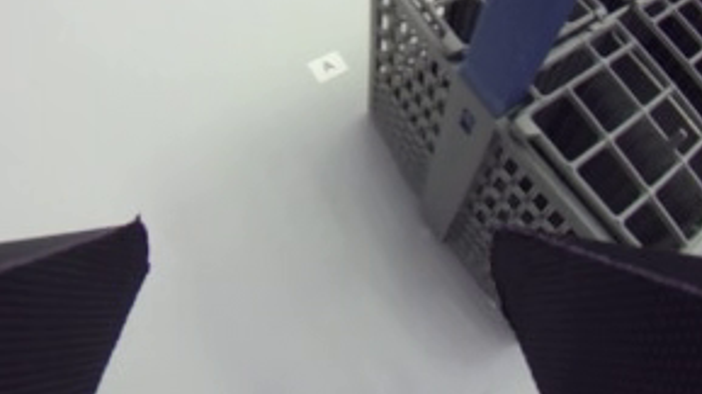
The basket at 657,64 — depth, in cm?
15.0 cm
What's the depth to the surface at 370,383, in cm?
23.3 cm
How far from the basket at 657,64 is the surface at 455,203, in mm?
84 mm
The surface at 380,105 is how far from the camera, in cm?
25.6 cm
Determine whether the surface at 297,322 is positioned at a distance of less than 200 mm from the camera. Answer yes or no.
no
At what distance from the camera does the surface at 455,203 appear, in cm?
19.4 cm
